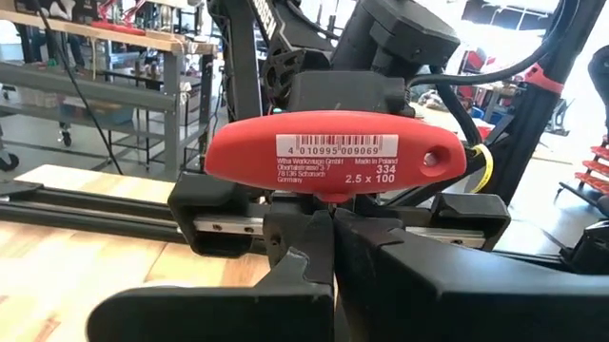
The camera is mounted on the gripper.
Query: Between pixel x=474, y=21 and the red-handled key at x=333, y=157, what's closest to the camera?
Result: the red-handled key at x=333, y=157
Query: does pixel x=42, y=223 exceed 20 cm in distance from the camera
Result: yes
